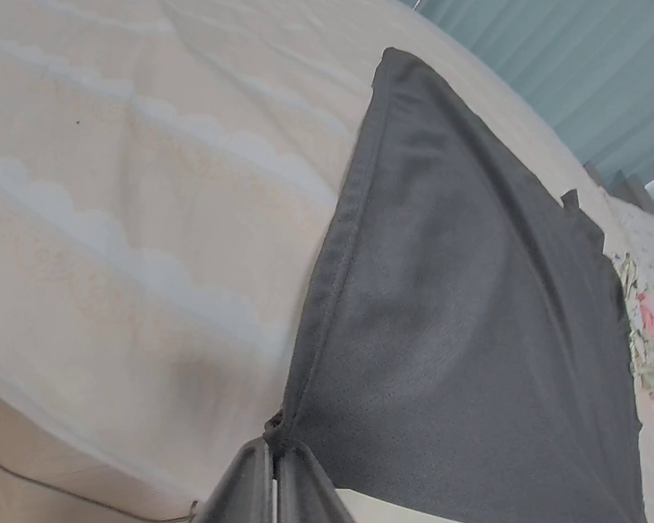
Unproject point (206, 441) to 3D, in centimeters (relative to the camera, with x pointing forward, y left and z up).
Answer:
(8.3, 4.0, -6.2)

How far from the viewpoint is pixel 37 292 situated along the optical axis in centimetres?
7.1

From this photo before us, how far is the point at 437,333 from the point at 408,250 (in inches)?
1.79

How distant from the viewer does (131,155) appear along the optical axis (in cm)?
10.9

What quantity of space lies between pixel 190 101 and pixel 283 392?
0.507 feet

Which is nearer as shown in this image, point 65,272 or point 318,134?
point 65,272

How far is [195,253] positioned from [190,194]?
0.096 feet

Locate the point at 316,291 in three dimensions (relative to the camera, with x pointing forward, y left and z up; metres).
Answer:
(0.114, 0.004, -0.012)

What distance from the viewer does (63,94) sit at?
105 mm

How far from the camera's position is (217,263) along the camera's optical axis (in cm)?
10.6

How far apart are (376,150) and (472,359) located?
0.449 ft

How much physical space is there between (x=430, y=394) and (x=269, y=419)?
83mm

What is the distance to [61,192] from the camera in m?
0.086

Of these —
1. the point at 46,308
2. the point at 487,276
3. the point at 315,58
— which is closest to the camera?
the point at 46,308

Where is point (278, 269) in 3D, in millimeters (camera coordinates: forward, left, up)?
(117, 20, -3)

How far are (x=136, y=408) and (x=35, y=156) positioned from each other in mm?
119

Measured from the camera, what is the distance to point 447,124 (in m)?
0.253

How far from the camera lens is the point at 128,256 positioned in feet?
0.297

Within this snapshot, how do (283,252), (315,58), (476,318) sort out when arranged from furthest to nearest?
(315,58)
(476,318)
(283,252)

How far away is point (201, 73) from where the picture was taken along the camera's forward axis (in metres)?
0.153

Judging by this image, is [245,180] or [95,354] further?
[245,180]

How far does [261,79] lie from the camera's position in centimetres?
18.5
